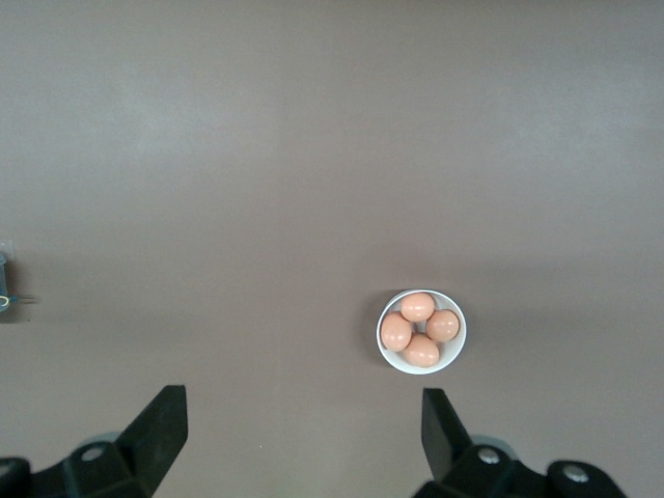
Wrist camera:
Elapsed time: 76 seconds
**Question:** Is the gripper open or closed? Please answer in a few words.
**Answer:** The gripper is open.

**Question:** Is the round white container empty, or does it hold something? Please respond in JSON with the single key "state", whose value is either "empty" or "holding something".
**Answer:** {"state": "holding something"}

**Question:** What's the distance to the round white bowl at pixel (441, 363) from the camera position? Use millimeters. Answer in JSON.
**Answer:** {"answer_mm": 543}

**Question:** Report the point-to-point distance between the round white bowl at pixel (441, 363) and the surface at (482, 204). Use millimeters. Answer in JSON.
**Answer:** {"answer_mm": 223}

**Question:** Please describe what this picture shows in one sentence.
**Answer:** The picture shows a white bowl holding four brown eggs on a plain greyish surface, with two black gripper fingers at the bottom and part of a small bluish object at the left edge.

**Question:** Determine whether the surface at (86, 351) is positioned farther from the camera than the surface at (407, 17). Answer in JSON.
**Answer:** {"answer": true}

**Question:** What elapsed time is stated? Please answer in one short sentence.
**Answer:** The stated elapsed time is 76 seconds.

